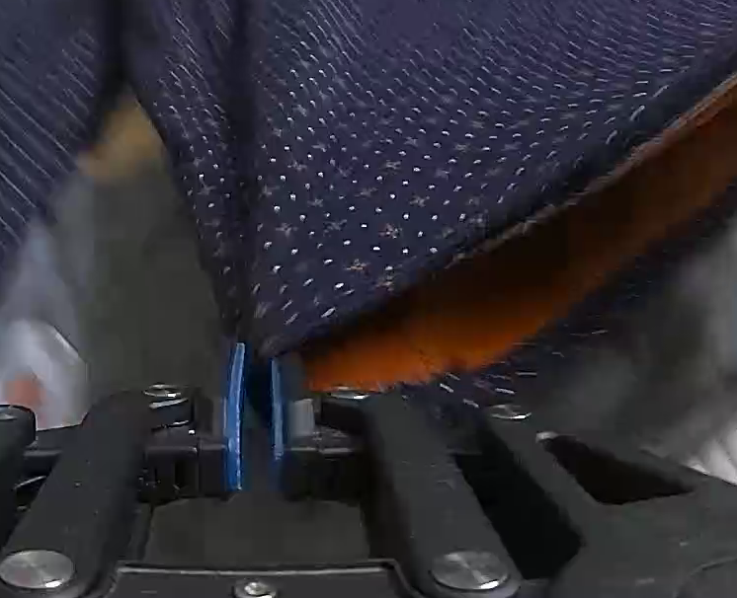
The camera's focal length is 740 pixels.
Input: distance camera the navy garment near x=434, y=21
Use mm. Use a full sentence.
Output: In this image, the depth of the navy garment near x=434, y=21 is roughly 326 mm.
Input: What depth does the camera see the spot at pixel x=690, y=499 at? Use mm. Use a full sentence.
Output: The spot at pixel x=690, y=499 appears at a camera distance of 77 mm.
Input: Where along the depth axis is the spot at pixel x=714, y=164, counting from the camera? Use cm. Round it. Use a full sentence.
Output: The spot at pixel x=714, y=164 has a depth from the camera of 28 cm.
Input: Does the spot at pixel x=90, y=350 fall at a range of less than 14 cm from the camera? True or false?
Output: False
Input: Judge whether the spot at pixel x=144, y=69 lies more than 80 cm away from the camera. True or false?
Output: False
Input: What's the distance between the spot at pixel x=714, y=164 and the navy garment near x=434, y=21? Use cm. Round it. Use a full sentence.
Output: The distance separating the spot at pixel x=714, y=164 and the navy garment near x=434, y=21 is roughly 14 cm.
